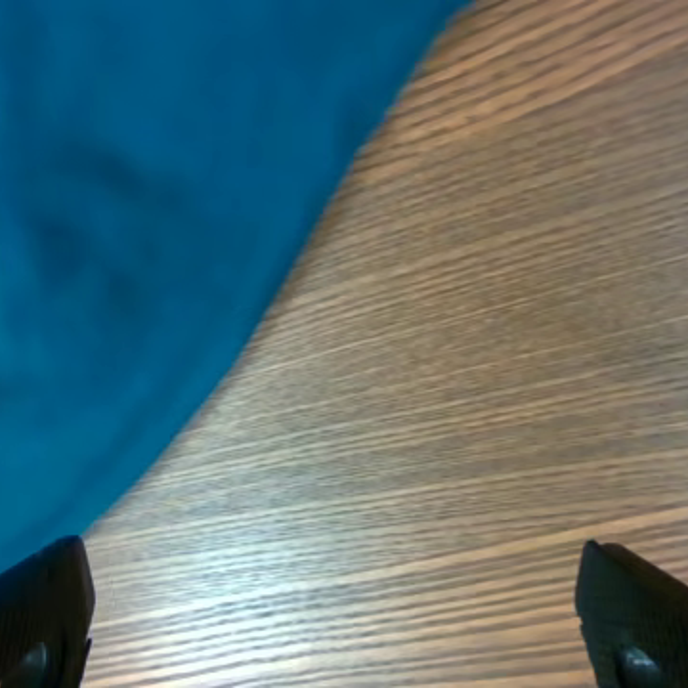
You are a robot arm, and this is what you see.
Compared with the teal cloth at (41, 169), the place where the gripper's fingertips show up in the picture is lower.
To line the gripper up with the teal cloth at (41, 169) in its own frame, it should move 9.8 cm to the left and 4.0 cm up.
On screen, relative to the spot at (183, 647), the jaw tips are higher.
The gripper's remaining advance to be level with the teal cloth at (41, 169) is 12.7 cm.
